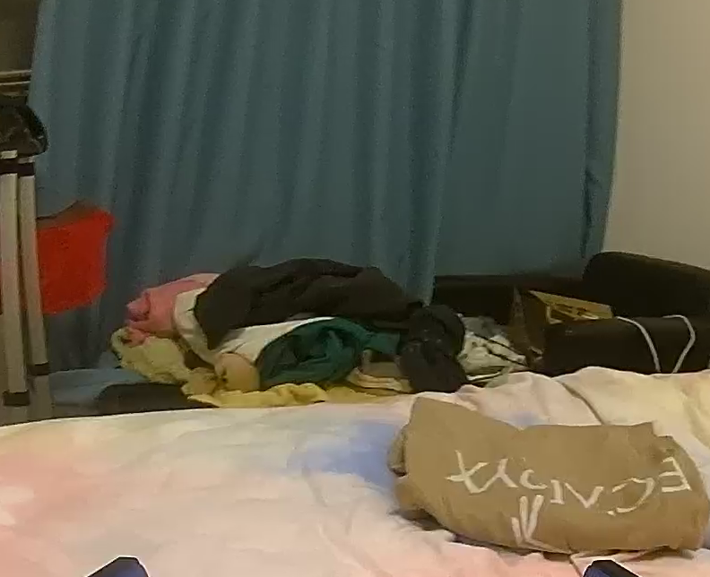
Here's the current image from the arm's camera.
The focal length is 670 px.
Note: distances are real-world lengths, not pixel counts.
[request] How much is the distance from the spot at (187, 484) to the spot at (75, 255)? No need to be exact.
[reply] 0.8 m
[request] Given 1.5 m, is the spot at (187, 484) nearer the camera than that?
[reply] yes
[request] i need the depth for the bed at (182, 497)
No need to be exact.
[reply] 0.6 m
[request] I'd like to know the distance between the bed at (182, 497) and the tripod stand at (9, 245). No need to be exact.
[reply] 0.7 m
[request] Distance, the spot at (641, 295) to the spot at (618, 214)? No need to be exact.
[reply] 0.3 m
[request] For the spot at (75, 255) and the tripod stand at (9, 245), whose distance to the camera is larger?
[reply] the spot at (75, 255)
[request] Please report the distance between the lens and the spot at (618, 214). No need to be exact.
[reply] 2.1 m
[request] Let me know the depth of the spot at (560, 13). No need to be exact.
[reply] 2.0 m
